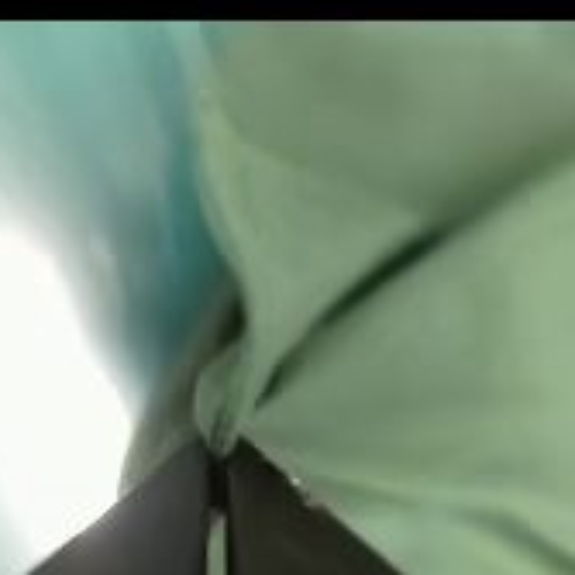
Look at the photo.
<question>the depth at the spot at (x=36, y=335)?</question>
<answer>It's 13.5 in away.</answer>
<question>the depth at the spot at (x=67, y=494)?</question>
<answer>It's 13.6 in away.</answer>
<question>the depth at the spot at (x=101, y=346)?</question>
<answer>It's 13.6 in away.</answer>
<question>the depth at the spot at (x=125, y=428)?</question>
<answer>It's 13.7 in away.</answer>
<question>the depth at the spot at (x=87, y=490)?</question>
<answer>It's 13.6 in away.</answer>
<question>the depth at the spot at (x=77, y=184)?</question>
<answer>It's 13.1 in away.</answer>
